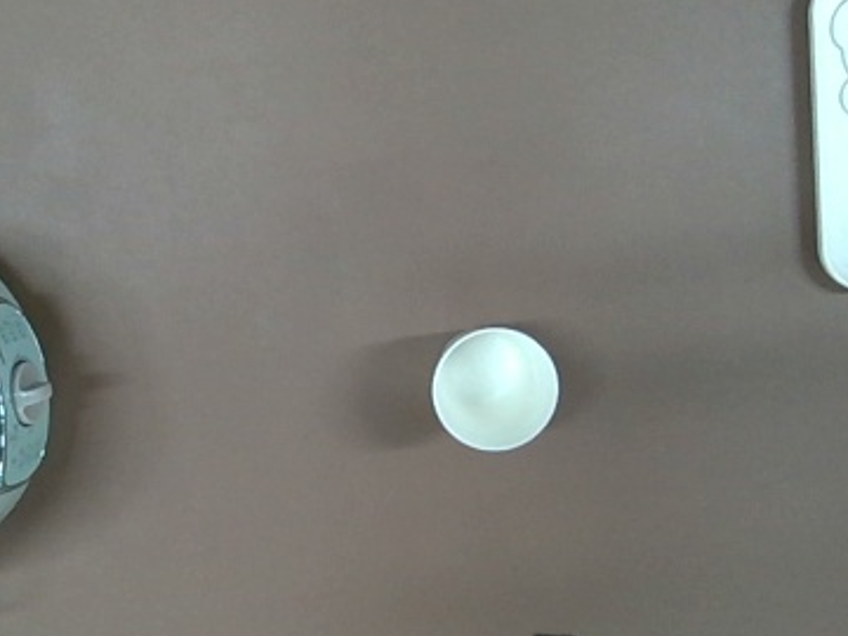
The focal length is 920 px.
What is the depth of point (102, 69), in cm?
62.2
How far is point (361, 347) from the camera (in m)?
0.646
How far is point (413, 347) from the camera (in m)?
0.645
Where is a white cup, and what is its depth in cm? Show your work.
Location: (495, 387)
Opposite edges: (432, 389), (559, 389)
Size in the image = 559 - 432 = 127 px
True size ≈ 8.2 cm
Depth = focal length * true size / size in the image = 920 * 8.2 / 127 = 59.4 cm
